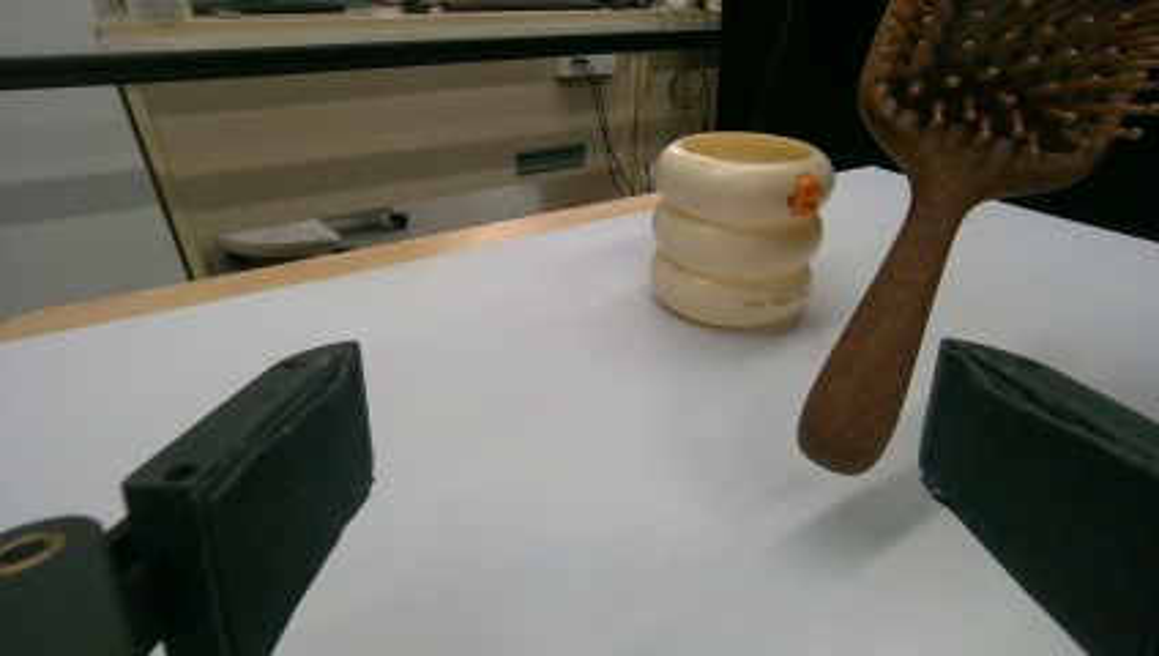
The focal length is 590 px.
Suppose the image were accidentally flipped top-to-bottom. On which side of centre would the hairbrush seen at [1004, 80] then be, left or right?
right
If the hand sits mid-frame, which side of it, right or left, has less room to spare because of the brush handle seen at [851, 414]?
right
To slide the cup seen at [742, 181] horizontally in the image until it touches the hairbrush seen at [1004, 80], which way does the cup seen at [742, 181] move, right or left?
right
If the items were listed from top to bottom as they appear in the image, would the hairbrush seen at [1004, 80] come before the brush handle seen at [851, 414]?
yes
